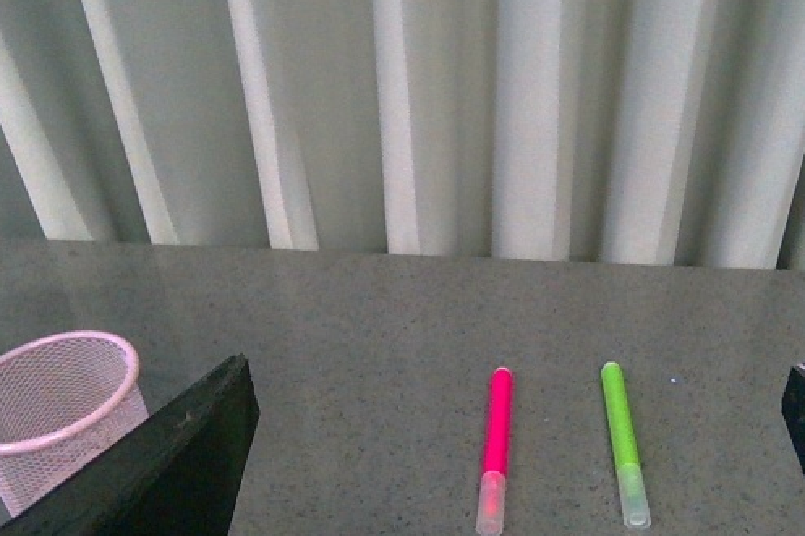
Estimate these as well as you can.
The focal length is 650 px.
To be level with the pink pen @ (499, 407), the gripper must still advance 0.252 metres.
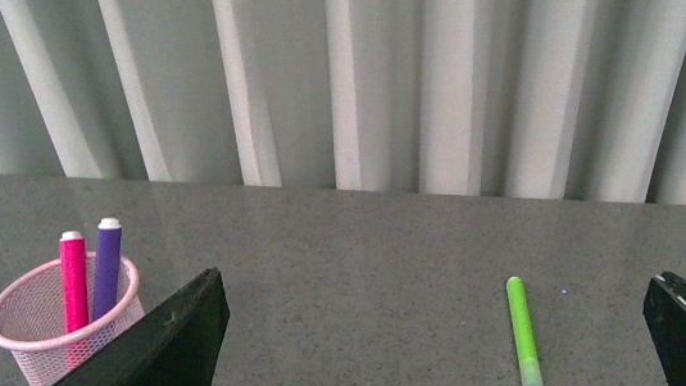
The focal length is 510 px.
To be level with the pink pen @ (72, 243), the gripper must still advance 0.208 metres.
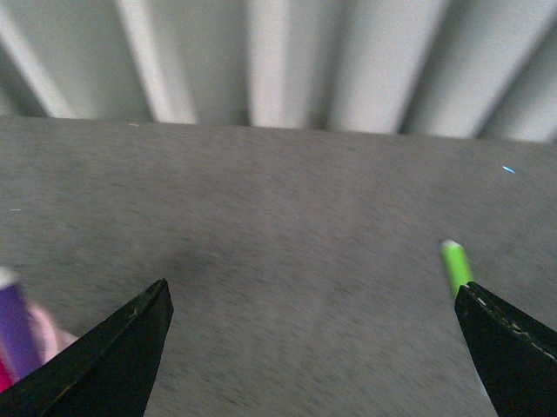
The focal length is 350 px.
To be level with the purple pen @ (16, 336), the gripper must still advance 0.042 metres.
